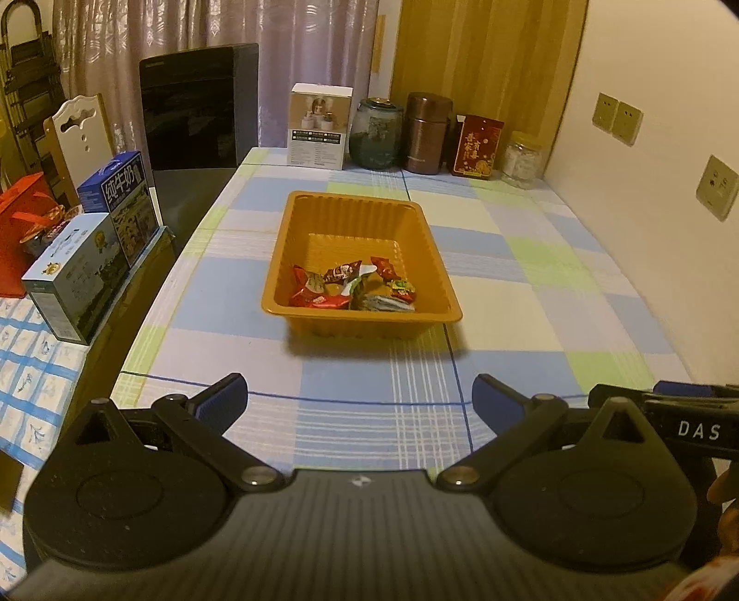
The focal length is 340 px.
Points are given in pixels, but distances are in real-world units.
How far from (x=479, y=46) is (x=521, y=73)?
0.463 ft

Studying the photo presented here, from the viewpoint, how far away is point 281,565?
1.49 inches

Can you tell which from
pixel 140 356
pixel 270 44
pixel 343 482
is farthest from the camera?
pixel 270 44

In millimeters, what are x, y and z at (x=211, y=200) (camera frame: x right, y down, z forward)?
(-478, -297, 1022)

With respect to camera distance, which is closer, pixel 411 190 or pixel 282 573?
pixel 282 573

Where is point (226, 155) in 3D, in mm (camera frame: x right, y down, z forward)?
(-398, -412, 925)

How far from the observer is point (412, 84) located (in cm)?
75.0

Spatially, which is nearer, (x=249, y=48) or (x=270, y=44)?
(x=249, y=48)

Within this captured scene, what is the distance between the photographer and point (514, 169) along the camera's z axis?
0.812 meters

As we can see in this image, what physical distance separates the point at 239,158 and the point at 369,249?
656 mm

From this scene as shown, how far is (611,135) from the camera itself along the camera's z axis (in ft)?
1.961

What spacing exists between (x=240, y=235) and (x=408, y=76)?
0.582 metres

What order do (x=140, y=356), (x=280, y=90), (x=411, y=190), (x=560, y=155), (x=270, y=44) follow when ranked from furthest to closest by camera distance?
(x=280, y=90), (x=270, y=44), (x=560, y=155), (x=411, y=190), (x=140, y=356)

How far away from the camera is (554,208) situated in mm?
773

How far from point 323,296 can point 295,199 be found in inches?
7.44

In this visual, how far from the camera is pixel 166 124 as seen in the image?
83.1 centimetres

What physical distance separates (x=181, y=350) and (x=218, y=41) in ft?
5.364

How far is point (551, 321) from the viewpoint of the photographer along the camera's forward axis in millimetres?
465

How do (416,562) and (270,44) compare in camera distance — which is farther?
(270,44)

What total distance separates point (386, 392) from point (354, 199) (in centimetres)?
31.7

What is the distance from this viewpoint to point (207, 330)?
1.279 ft

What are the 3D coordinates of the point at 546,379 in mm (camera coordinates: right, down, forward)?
(238, 111, 383)

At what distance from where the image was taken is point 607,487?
0.046 meters
